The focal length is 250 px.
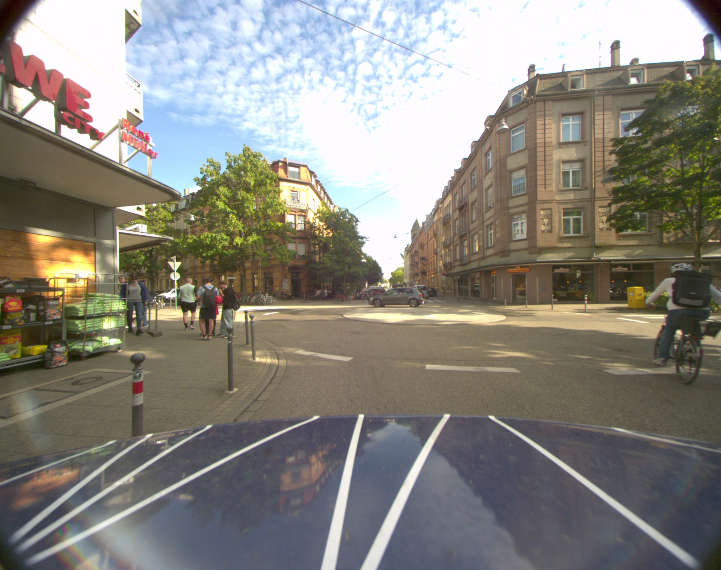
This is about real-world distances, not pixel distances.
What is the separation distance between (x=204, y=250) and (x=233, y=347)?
81.7 feet

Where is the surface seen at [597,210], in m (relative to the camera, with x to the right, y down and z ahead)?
(17.07, -5.61, 18.39)

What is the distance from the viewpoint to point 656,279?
18.0 metres

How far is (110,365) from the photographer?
5209 mm

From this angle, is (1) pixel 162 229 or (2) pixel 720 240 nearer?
(2) pixel 720 240

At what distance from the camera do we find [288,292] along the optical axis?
106ft

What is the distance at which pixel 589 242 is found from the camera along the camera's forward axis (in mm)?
18585

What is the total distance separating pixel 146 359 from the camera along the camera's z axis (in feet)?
18.6

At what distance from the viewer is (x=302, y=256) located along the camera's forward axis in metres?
33.1

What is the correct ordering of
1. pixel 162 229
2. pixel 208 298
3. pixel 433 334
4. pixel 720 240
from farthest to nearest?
pixel 162 229
pixel 720 240
pixel 433 334
pixel 208 298

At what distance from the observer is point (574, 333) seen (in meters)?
8.29

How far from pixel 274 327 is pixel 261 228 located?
67.1ft

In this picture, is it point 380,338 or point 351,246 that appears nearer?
point 380,338

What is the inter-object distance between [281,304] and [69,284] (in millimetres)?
20033

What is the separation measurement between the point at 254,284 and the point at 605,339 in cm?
3627

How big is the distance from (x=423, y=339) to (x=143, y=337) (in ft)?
26.9

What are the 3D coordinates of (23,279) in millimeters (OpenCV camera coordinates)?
(-6302, -159, 4718)

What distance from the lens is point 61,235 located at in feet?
17.2

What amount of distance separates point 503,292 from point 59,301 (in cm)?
2365

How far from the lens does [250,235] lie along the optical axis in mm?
29909

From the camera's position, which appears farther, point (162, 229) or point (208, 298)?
point (162, 229)

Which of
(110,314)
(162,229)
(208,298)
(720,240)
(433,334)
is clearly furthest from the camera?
(162,229)

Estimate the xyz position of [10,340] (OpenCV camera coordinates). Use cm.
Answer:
(-593, 88, 427)
